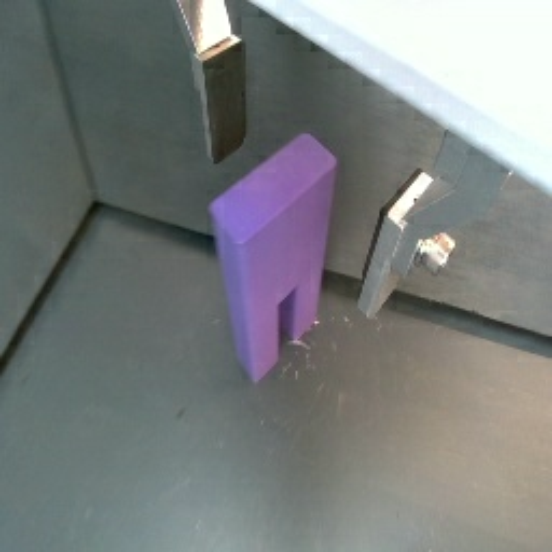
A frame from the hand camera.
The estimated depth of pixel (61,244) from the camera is 241 mm.
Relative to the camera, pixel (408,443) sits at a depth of 189 mm.
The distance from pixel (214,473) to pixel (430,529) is 114 mm.
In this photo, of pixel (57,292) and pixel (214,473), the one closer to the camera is pixel (214,473).
